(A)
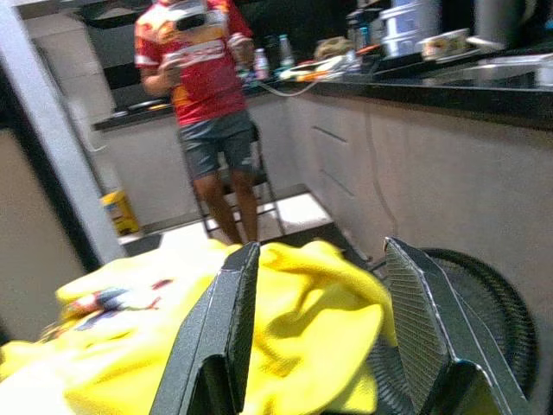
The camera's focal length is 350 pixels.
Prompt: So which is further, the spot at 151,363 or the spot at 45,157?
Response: spot at 45,157

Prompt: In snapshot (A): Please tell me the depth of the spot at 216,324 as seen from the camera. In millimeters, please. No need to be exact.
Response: 74

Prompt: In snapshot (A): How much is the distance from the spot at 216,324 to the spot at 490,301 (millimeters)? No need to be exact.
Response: 591

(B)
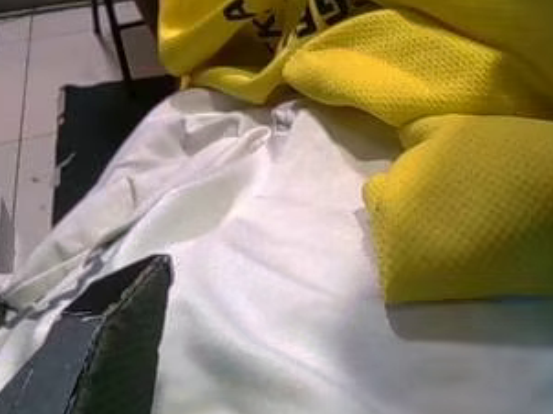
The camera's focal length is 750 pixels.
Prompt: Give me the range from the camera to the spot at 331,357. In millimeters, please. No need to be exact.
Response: 149

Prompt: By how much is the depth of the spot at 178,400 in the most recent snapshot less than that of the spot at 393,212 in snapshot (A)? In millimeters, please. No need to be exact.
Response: 909

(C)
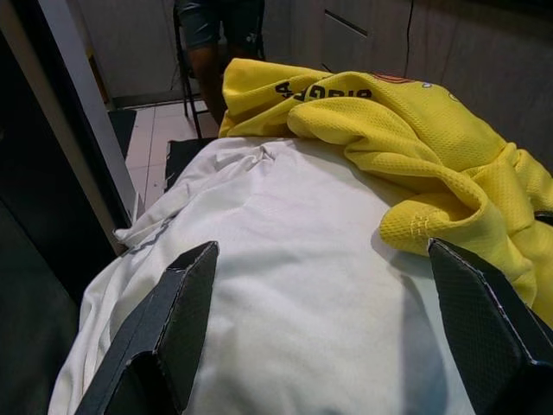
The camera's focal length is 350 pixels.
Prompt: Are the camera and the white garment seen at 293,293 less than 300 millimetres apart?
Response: yes

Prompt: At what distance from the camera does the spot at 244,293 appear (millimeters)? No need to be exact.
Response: 121

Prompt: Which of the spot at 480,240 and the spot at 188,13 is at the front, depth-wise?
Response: spot at 480,240

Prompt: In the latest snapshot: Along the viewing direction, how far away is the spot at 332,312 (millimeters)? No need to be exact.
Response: 117

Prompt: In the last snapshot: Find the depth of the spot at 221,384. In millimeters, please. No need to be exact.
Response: 106

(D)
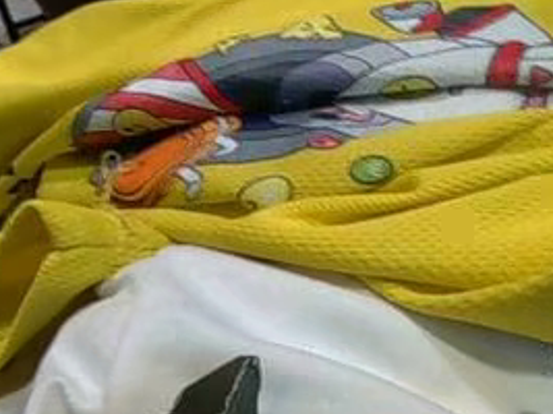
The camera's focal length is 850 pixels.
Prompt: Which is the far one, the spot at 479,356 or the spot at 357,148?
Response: spot at 357,148

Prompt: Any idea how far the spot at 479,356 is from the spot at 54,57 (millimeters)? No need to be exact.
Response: 178

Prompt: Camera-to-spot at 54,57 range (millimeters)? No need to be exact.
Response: 265

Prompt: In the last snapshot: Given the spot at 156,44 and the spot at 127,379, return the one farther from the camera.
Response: spot at 156,44

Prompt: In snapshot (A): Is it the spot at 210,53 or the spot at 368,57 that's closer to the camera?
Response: spot at 368,57

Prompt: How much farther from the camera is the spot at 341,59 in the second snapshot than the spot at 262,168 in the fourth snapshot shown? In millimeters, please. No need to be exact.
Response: 52

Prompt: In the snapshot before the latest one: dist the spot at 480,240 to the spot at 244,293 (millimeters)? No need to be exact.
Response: 82

